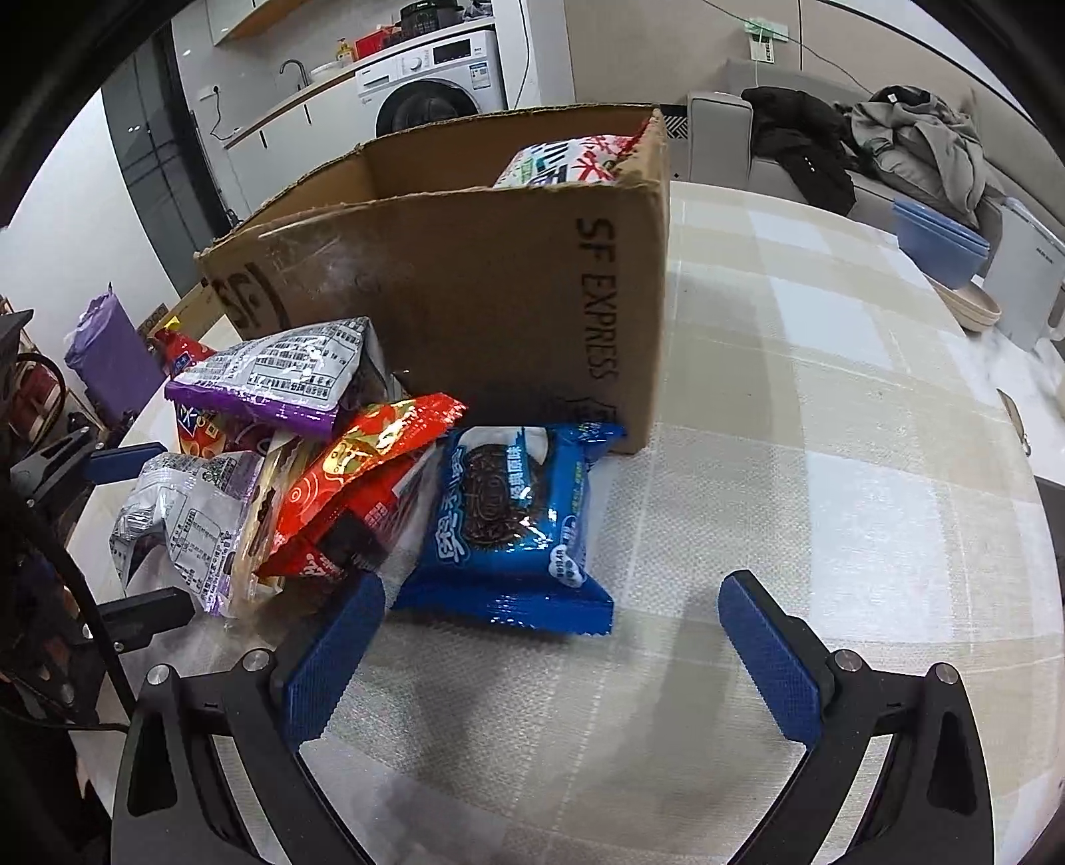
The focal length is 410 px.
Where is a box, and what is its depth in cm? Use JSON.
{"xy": [519, 301], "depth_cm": 11.6}
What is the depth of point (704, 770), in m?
0.096
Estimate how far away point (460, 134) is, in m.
0.201
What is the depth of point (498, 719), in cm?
11.3
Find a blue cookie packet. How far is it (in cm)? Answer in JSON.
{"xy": [504, 535], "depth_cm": 12.4}
